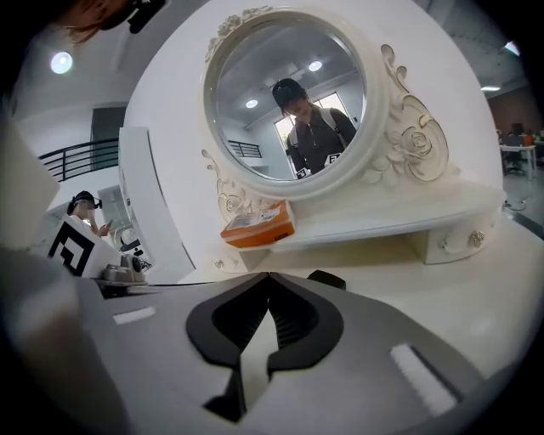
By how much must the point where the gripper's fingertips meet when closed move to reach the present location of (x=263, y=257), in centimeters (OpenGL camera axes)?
(-1.7, -8.4, -27.6)

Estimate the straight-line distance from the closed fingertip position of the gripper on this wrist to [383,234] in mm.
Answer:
166

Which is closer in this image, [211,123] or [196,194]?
[211,123]

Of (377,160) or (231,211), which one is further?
(231,211)

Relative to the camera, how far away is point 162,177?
74.4 centimetres

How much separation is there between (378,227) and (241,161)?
377 mm

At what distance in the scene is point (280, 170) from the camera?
0.323m

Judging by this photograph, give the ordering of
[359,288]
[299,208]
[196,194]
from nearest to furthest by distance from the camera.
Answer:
1. [359,288]
2. [299,208]
3. [196,194]

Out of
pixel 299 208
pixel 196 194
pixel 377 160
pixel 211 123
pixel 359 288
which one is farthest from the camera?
pixel 196 194

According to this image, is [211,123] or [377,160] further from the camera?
[211,123]

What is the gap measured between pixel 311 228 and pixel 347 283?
0.395ft

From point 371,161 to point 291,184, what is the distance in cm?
18.2

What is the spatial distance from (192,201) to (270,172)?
1.545 feet

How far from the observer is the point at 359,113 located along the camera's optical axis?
0.190m

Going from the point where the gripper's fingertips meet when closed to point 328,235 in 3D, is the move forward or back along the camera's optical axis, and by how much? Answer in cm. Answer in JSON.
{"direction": "forward", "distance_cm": 8.5}

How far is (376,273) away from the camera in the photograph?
0.564 ft

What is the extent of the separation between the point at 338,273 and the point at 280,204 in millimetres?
190

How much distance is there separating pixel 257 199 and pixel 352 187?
0.253 metres

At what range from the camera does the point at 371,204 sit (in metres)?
0.233

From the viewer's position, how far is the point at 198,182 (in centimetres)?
50.2

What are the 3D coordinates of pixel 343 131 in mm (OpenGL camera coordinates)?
(150, 172, -219)

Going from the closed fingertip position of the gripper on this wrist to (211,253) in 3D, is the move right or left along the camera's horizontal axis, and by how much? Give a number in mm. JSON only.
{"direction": "left", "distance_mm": 187}

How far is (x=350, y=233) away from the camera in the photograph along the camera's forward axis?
17.1 centimetres

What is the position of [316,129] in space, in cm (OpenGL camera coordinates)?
(10.1, 18.9, -24.9)

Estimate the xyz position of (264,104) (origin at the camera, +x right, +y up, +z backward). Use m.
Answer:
(-0.019, 0.302, -0.289)

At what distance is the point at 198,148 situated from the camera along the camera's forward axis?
425 millimetres

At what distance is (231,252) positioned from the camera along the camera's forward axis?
326mm
